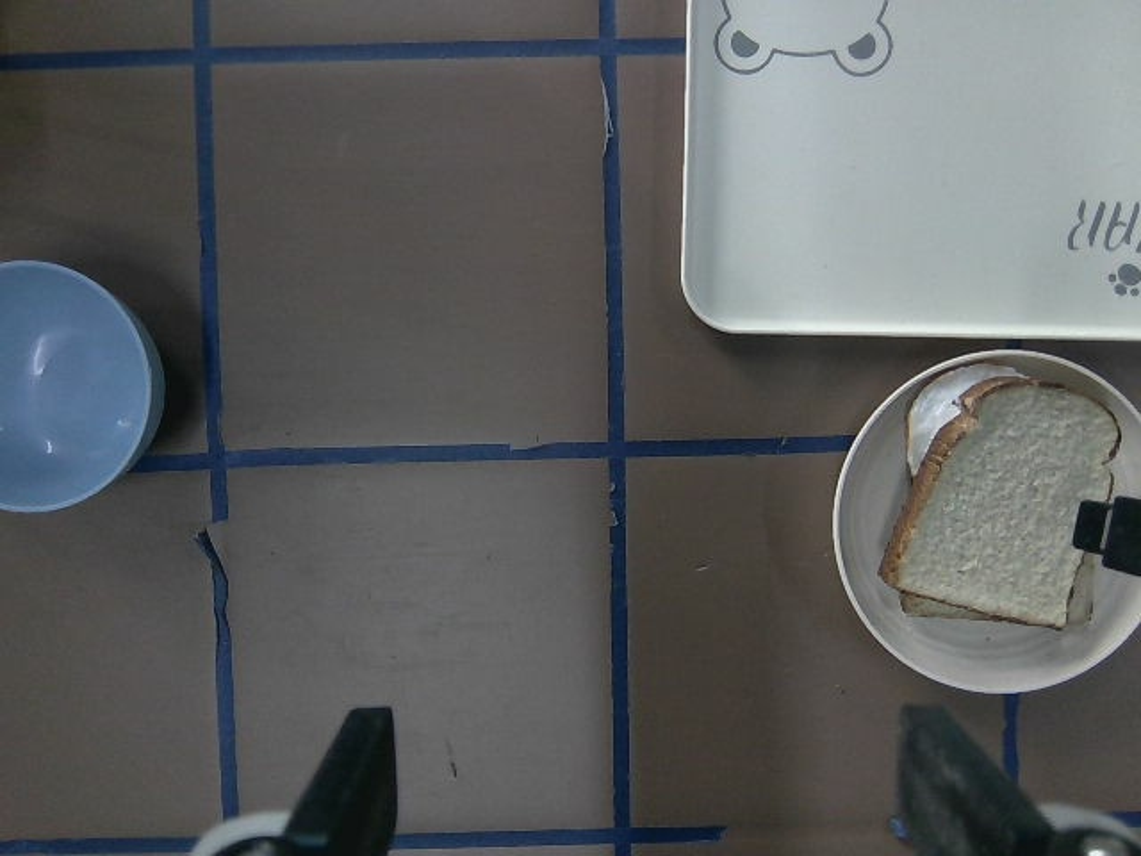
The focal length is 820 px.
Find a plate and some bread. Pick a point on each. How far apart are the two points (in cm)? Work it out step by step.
Plate: at (968, 655), depth: about 50.0 cm
Bread: at (985, 526), depth: about 46.6 cm
Gap across the image: about 8.2 cm
Depth gap = 50.0 - 46.6 = 3.4 cm
Straight-line distance = sqrt(gap across the image^2 + depth gap^2) = sqrt(8.2^2 + 3.4^2) = 8.9 cm
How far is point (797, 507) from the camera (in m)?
0.50
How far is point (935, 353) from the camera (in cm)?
49.9
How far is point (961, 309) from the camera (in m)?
0.50
